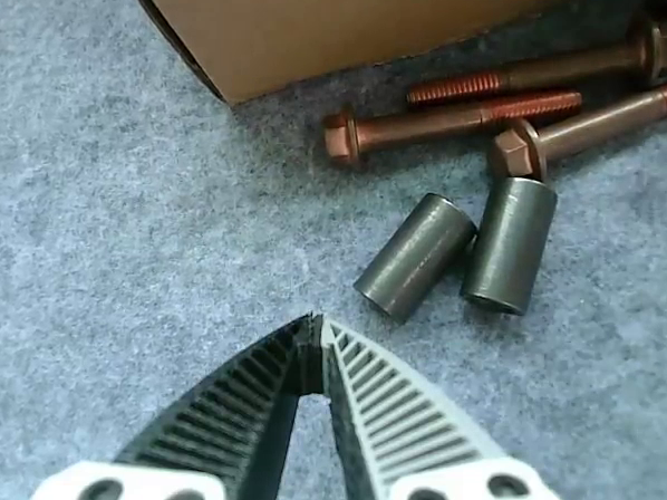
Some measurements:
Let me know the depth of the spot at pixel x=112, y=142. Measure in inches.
Approx. 6.7 in.
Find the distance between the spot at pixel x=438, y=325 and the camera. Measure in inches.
Approx. 5.6 in.
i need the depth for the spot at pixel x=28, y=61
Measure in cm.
Approx. 18.2 cm.
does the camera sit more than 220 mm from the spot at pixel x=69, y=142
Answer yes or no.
No.
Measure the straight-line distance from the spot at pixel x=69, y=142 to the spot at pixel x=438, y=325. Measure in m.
Approx. 0.136 m.
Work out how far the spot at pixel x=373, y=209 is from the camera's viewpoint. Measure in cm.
Approx. 15.1 cm.
